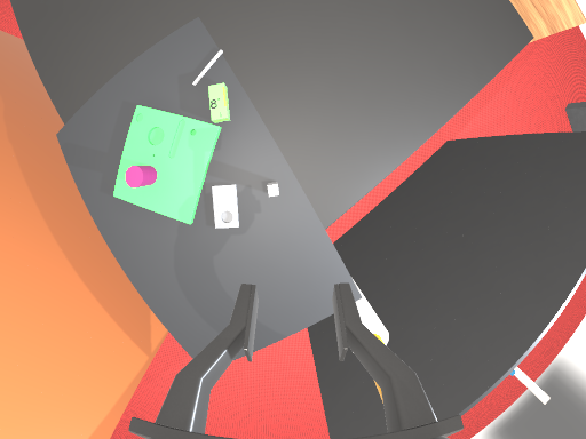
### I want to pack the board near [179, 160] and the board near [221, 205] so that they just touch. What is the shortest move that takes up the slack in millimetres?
18 mm

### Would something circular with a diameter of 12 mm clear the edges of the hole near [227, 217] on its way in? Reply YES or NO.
YES

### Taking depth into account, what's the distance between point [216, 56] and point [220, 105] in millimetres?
106 mm

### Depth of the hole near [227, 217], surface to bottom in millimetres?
6 mm

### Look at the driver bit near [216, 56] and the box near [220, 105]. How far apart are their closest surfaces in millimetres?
31 mm

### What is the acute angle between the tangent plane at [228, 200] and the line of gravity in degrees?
90°

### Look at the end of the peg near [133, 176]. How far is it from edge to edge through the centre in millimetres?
36 mm

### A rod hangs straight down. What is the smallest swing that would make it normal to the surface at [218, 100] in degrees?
0°

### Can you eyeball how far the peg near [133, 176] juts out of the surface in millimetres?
53 mm

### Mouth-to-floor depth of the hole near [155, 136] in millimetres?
9 mm

